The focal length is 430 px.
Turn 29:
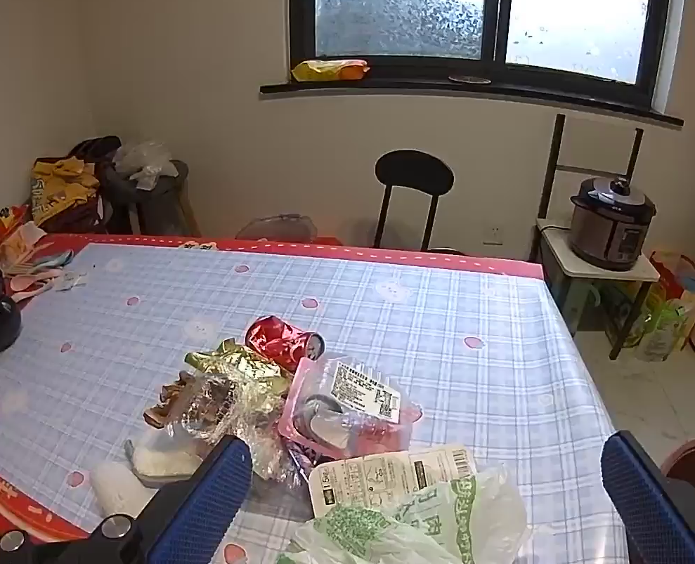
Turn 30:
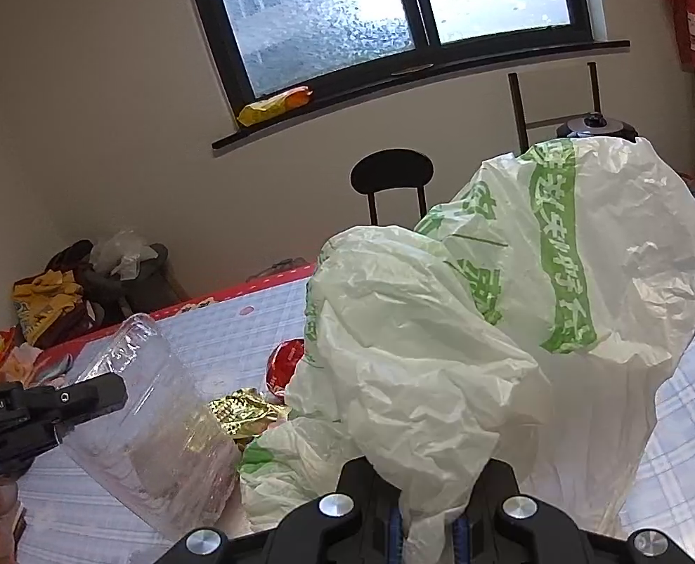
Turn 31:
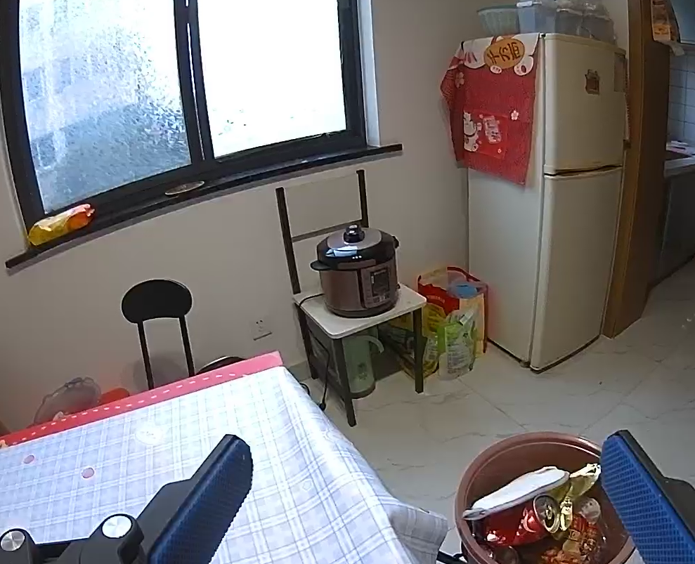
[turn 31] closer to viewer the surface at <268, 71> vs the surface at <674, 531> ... The surface at <674, 531>
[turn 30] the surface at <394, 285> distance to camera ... 0.10 metres
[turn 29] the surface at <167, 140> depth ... 1.52 metres
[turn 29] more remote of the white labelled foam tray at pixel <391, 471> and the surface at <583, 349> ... The surface at <583, 349>
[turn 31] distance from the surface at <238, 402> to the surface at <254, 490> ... 0.19 metres
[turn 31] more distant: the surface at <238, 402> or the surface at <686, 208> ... The surface at <686, 208>
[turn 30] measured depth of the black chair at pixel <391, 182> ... 1.18 metres
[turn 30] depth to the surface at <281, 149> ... 1.42 metres
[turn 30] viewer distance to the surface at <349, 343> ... 0.10 metres
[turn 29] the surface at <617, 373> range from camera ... 1.39 metres
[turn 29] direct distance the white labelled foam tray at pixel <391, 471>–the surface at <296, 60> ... 1.44 metres
